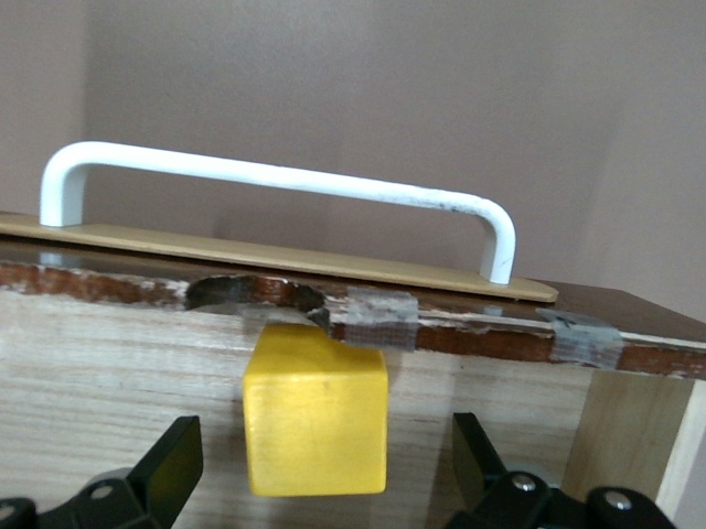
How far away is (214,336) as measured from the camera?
0.603 feet

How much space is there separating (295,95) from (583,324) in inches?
8.76

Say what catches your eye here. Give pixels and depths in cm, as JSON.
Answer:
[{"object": "white handle", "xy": [276, 182], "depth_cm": 14.0}, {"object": "yellow block", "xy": [316, 411], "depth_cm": 13.8}]

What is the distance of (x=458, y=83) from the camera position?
276 mm

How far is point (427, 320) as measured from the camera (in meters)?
0.118

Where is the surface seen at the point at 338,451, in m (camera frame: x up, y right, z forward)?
(-0.062, -0.006, 0.142)

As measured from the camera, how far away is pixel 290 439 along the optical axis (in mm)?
140

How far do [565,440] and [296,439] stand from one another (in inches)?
5.41

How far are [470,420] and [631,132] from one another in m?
0.256

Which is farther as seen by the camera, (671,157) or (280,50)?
(671,157)

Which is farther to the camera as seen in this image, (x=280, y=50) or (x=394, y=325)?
(x=280, y=50)

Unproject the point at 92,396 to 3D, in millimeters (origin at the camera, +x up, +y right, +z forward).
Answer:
(-58, -117, 187)

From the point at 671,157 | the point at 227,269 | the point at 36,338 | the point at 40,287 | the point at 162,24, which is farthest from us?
the point at 671,157

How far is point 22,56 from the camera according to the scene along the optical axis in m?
0.259

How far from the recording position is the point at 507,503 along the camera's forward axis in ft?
0.318

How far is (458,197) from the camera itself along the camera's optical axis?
0.143m

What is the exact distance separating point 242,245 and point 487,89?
0.207m

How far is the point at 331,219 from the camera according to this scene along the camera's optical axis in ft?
0.955
